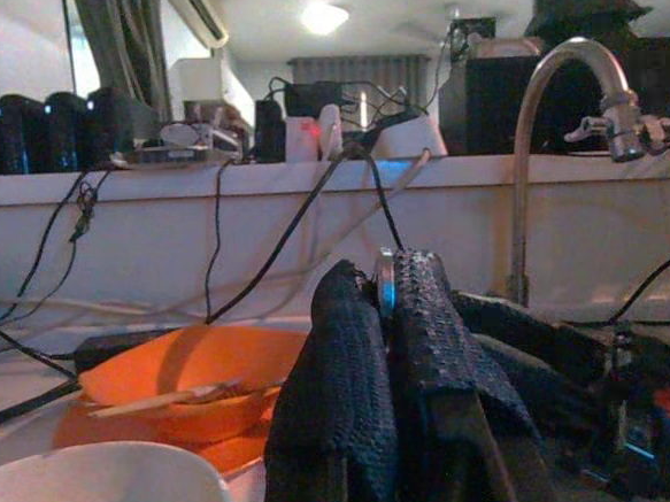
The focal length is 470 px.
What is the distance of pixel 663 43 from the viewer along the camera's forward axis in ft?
2.074

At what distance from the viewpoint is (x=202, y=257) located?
588 mm

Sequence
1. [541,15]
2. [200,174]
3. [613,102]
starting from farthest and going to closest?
[541,15] → [200,174] → [613,102]

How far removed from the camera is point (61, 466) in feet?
0.819

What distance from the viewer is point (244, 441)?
1.239 feet

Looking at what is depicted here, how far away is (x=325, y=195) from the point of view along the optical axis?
1.901ft

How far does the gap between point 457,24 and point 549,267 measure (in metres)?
0.470

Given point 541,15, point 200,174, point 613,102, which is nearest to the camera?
point 613,102

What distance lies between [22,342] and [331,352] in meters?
0.673

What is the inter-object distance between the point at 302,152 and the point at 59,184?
1.011 feet

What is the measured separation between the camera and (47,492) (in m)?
0.242

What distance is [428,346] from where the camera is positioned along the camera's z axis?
0.218 ft

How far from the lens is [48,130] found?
63.4cm

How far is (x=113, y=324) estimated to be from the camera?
0.599 meters

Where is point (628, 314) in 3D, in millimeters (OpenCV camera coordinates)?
(398, 86, 615)

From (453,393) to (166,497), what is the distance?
0.231 m

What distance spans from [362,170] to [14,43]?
0.952 m

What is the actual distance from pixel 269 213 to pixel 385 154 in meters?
0.162

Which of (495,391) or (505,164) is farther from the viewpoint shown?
(505,164)

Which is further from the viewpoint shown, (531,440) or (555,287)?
(555,287)

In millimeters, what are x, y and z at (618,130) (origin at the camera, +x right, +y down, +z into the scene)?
(222, -94, 354)

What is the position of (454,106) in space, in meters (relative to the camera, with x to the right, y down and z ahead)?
(0.189, -0.229, 0.722)
